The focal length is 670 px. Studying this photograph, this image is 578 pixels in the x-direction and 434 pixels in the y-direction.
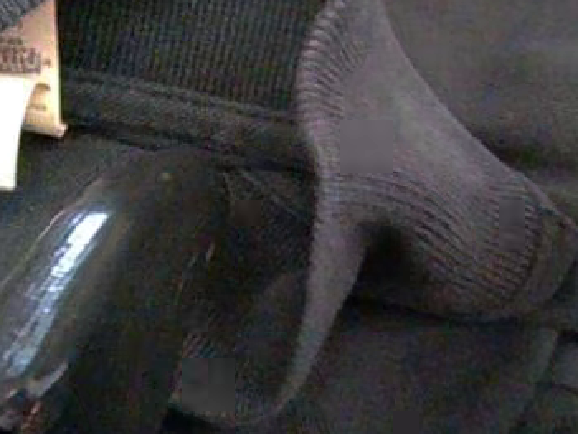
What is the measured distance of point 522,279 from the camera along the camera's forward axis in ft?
0.346

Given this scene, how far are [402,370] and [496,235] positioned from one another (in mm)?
28

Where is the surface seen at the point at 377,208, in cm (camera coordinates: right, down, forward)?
(1.2, -0.1, 9.3)

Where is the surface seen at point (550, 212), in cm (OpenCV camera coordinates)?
(4.3, -0.1, 10.7)

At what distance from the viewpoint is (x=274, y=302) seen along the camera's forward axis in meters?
0.109

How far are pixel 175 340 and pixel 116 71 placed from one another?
2.02 inches

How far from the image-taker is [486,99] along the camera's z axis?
12.3cm

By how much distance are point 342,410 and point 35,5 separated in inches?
2.99

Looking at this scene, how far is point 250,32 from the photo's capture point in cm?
11.1

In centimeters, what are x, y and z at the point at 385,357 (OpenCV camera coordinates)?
(1.7, 2.4, 11.4)

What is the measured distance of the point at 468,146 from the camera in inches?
4.24

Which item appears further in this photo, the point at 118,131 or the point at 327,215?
the point at 118,131

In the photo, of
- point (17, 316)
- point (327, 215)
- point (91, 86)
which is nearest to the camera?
point (17, 316)

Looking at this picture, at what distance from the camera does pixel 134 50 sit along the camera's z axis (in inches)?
4.36

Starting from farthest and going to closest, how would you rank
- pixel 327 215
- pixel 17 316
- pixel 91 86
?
pixel 91 86 → pixel 327 215 → pixel 17 316

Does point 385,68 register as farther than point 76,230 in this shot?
Yes

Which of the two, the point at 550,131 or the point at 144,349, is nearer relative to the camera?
the point at 144,349

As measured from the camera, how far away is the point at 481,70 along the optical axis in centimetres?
12.5

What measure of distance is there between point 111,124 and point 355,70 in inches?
1.73

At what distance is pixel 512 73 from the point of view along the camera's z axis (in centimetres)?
12.4

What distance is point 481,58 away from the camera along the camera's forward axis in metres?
0.126

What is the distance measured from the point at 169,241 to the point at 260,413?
0.111ft
